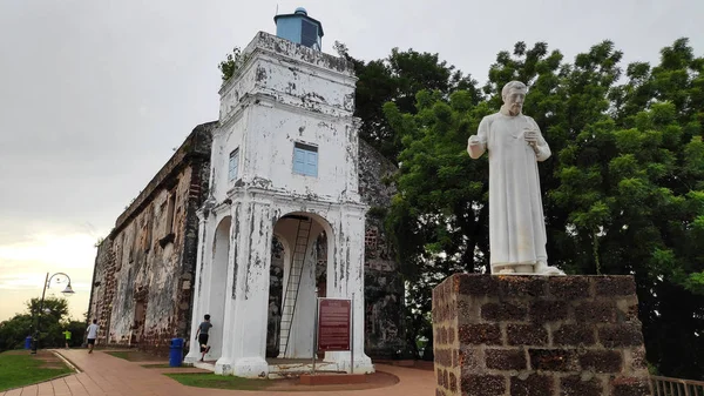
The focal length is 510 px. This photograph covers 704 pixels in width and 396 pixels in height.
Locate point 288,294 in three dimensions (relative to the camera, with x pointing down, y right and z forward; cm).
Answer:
(239, -159, 1259)

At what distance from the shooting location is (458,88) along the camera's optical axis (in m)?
21.0

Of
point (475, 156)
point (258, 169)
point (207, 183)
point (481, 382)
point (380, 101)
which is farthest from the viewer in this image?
point (380, 101)

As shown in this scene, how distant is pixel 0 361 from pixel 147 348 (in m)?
3.86

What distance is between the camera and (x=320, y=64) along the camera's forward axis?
1209cm

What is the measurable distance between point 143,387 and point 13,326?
38771 mm

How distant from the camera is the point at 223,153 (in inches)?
488

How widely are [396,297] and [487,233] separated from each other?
14.6ft

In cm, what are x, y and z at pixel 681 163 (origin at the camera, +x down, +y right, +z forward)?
(-64, 623, 961)

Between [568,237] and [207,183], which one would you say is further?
[207,183]

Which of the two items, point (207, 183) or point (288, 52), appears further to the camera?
point (207, 183)

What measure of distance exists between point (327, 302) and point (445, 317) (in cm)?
583

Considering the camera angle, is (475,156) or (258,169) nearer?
(475,156)

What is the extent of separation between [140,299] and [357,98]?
11.6 metres

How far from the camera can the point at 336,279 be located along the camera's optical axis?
11031mm

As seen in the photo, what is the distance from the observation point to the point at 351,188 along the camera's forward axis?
1177 centimetres

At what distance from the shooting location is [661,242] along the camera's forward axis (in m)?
8.81

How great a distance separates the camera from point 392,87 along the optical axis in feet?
70.3

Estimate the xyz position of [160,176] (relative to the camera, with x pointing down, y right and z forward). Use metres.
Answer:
(-0.74, -6.68, 17.67)

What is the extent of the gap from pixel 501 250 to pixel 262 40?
344 inches

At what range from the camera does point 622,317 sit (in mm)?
3848

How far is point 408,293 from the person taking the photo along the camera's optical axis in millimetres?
16516

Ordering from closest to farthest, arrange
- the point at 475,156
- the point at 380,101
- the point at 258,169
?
the point at 475,156 → the point at 258,169 → the point at 380,101
